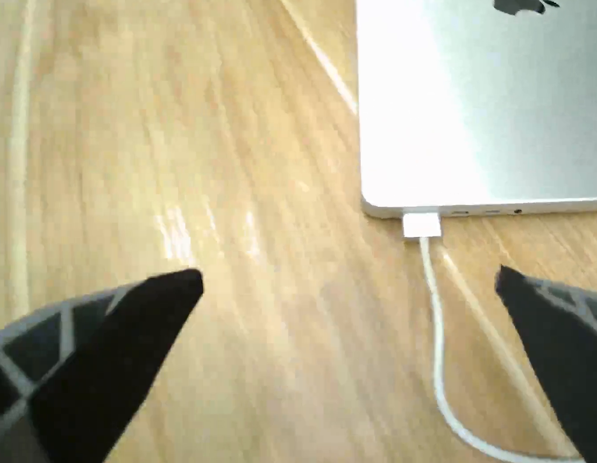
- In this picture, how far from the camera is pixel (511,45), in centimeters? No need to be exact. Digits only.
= 23
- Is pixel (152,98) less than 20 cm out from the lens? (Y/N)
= N
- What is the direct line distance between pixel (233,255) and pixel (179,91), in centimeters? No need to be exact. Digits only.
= 12
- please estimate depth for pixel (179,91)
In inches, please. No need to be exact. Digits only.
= 10
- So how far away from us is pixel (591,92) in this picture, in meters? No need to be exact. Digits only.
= 0.21
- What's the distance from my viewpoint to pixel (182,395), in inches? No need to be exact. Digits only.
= 7
